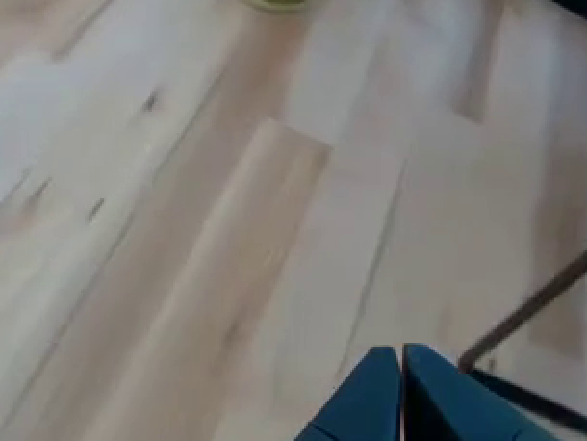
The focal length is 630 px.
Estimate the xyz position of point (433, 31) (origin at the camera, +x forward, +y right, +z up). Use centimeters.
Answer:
(47.2, 10.6, 14.1)

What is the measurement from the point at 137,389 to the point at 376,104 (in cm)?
23.7

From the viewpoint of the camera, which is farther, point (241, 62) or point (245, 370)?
point (241, 62)

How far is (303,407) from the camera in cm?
27.8

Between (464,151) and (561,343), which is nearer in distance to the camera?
(561,343)

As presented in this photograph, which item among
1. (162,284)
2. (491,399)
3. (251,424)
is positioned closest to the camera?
(491,399)

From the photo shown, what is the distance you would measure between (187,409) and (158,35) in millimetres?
229

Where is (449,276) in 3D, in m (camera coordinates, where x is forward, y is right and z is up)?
(0.344, 0.088, -0.031)

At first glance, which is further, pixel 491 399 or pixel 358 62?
pixel 358 62

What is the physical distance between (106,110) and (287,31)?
14.1cm

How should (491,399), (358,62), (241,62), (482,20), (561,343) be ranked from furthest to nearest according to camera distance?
1. (482,20)
2. (358,62)
3. (241,62)
4. (561,343)
5. (491,399)

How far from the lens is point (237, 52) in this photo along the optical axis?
1.305 feet

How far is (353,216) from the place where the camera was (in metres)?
0.349

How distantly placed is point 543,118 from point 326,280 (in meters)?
0.237

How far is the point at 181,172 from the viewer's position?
335 millimetres

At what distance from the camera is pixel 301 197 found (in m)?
0.347

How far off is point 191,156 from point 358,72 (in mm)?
140

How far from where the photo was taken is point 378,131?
394 millimetres

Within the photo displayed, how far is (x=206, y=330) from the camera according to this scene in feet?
0.943

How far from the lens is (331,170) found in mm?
364

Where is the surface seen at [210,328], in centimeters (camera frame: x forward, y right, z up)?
(28.8, -3.8, -5.0)

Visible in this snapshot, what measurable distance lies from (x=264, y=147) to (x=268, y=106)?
32 millimetres

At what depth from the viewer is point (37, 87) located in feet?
1.117
